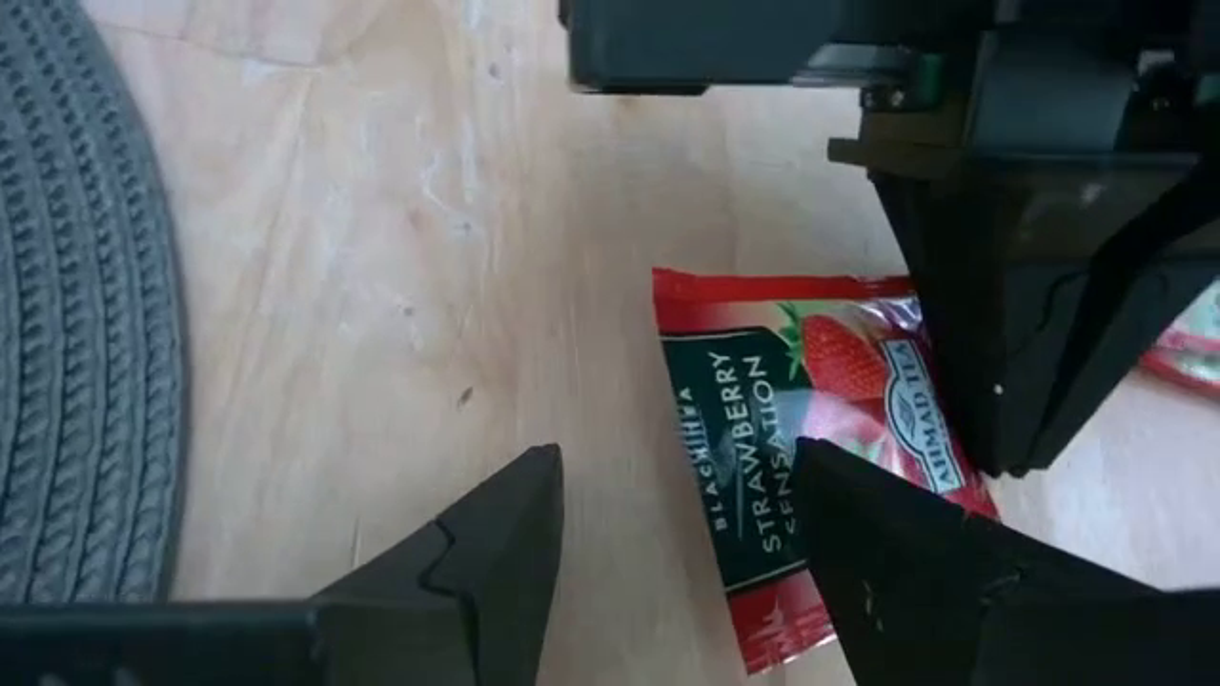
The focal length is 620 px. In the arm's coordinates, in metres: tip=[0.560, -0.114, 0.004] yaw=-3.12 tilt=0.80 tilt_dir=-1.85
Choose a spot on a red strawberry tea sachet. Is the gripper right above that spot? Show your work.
Red strawberry tea sachet: at (765, 439)
Where the gripper would land: (672, 457)
Gap right in the picture: about 0.014 m
Gap up in the picture: about 0.002 m
Picture right, in the arm's axes = (cos(yaw), sin(yaw)) = (cos(-3.12), sin(-3.12)) = (-1.000, -0.022)
Picture up, in the arm's axes = (-sin(yaw), cos(yaw)) = (0.022, -1.000)
Move = gap right * picture right + gap up * picture up = 0.014 * (-1.000, -0.022) + 0.002 * (0.022, -1.000) = (-0.014, -0.002) m
Target = tip + move = (0.560, -0.114) + (-0.014, -0.002) = (0.546, -0.116) m
Distance to move = sqrt((-0.014)^2 + (-0.002)^2) = 0.014 m
Lined up (within 0.02 m)? 0.014 < 0.02, so yes
